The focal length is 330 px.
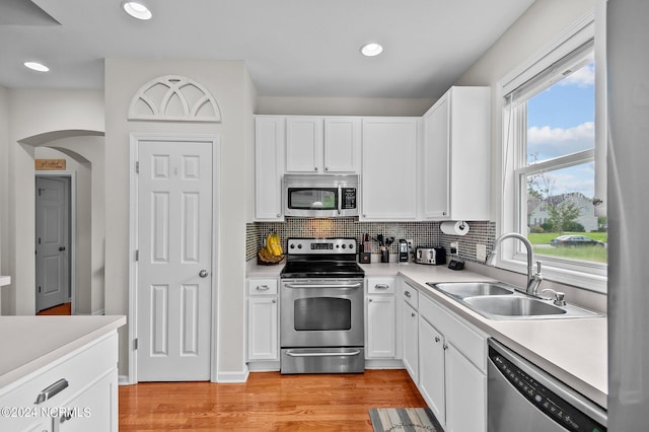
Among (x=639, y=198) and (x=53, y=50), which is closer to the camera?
(x=639, y=198)

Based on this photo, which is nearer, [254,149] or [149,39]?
[149,39]

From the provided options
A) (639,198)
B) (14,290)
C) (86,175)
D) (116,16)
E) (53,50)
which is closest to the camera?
(639,198)

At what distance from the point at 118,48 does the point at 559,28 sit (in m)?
2.96

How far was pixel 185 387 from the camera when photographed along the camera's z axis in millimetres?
2637

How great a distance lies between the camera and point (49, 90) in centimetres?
331

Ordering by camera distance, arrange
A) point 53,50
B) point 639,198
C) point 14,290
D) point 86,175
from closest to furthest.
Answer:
point 639,198 < point 53,50 < point 14,290 < point 86,175

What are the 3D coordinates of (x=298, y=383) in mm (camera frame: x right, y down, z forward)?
(-211, 1372, 2707)

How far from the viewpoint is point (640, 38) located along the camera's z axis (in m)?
0.58

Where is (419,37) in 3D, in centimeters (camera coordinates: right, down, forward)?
(67, -127, 236)

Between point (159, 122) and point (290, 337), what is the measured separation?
2.10 meters

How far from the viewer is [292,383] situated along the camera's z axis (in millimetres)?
2711

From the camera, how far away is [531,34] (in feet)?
6.64

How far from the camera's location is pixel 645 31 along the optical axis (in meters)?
0.58

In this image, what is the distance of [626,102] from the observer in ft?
2.00

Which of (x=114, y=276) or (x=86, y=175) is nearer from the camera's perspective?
(x=114, y=276)

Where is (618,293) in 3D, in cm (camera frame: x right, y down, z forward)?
(55, 15, 63)

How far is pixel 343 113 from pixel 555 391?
3.07 m

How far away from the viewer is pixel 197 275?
8.98 ft

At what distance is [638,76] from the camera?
59 cm

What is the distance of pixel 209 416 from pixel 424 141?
9.39 feet

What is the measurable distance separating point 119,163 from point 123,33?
97 cm

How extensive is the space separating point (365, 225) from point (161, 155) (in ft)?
6.80
